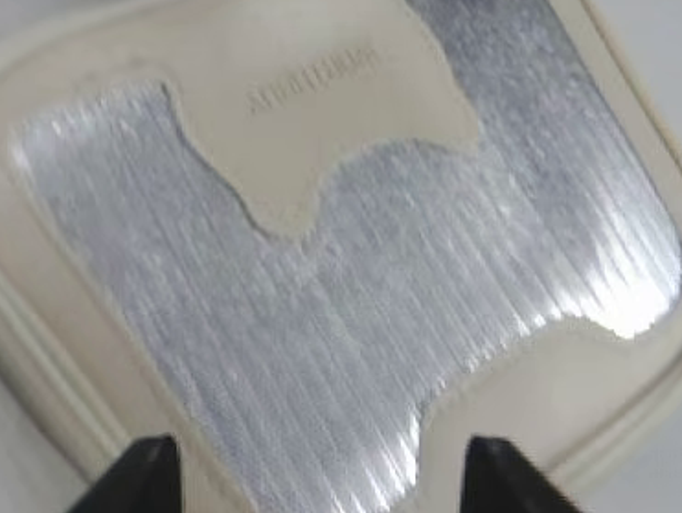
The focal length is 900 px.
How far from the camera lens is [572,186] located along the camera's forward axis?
9.31 inches

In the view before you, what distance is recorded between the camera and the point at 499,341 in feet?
0.693

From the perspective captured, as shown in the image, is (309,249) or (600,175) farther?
(600,175)

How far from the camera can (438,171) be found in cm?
22.6

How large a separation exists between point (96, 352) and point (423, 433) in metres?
0.071

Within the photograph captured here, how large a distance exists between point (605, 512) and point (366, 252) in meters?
0.204

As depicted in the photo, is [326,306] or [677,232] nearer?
[326,306]

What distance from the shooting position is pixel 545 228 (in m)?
0.228

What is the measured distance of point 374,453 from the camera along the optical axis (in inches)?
7.53

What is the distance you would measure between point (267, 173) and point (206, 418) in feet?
0.199

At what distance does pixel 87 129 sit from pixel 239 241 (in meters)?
0.043

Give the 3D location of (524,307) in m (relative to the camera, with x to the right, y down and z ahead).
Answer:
(0.044, 0.012, 0.217)

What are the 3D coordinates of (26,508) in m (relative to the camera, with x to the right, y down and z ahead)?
(-0.103, 0.083, 0.294)

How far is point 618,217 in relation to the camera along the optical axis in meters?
0.236

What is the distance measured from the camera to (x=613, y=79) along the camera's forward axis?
0.257 m

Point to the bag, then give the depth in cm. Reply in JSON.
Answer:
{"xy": [322, 265], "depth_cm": 20.6}

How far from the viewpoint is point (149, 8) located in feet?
0.714
